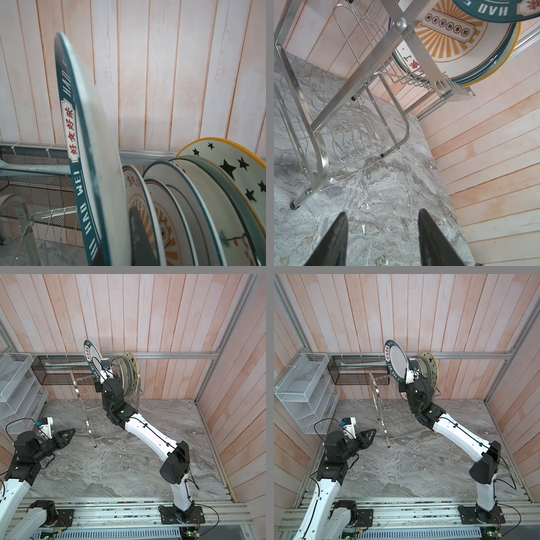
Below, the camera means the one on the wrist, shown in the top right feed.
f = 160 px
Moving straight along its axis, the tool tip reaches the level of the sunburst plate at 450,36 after 23.5 centimeters.
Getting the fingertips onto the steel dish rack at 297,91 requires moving 13.0 centimeters left, 2.1 centimeters up and 17.8 centimeters forward.
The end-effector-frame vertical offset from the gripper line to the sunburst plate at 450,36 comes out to 9.2 centimeters up.
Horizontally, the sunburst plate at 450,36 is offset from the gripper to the right.
